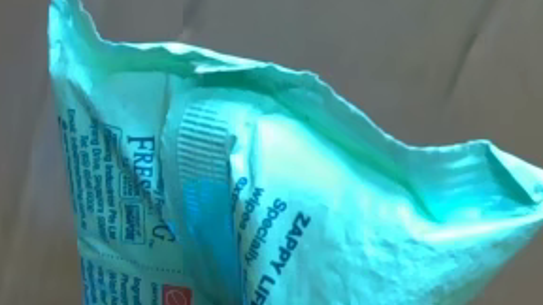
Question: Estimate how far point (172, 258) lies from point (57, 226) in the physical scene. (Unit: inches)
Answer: 7.3 inches

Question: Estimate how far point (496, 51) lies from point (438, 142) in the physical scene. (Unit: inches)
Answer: 1.6 inches

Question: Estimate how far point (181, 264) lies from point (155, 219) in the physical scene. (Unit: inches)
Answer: 0.3 inches

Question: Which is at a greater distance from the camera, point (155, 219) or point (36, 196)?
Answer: point (36, 196)

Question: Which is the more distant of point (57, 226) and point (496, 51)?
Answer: point (57, 226)

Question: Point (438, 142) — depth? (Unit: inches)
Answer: 9.2 inches

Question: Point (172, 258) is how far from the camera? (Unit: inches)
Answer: 3.7 inches

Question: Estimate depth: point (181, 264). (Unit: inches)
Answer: 3.7 inches

